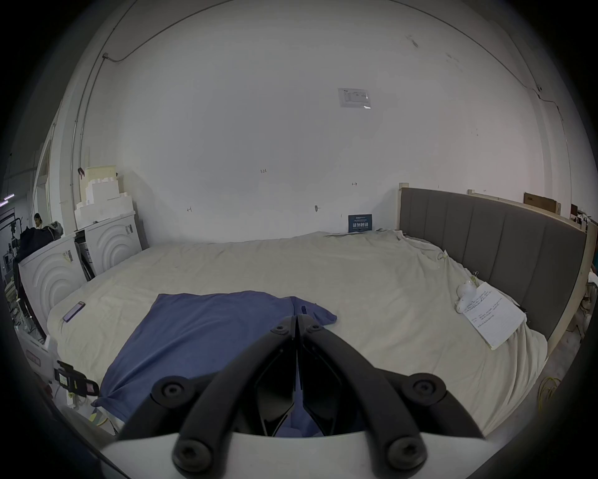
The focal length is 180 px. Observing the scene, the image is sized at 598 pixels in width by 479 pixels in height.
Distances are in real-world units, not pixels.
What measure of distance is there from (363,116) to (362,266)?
104.0 cm

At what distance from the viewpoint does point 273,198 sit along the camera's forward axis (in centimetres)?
119.5

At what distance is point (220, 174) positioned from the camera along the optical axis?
114.6cm

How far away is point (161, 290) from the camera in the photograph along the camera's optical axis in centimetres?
57.7

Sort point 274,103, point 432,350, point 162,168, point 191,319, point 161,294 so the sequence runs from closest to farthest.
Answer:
point 432,350, point 191,319, point 161,294, point 274,103, point 162,168

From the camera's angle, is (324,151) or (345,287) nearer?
(345,287)

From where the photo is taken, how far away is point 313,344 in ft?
0.242

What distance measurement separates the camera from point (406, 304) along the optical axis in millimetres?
434

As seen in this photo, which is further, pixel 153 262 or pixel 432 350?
pixel 153 262

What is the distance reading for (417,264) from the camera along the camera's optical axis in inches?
23.93

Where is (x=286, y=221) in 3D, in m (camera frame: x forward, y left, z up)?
(1.242, 0.090, 0.131)

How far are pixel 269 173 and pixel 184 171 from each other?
2.310ft

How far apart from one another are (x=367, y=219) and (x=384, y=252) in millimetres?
507

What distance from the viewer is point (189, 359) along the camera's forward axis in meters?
0.306

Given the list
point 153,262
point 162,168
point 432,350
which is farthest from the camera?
point 162,168

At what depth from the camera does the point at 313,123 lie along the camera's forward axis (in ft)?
3.372

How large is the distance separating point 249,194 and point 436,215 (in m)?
1.149

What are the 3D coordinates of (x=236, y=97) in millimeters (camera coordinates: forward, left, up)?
(960, 453, 1035)

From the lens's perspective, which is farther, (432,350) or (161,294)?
(161,294)

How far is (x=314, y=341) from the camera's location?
0.074m

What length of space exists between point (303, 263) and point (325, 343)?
2.291 feet

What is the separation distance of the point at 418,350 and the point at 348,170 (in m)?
1.109

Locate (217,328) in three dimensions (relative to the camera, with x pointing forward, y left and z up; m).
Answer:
(0.411, 0.221, -0.240)
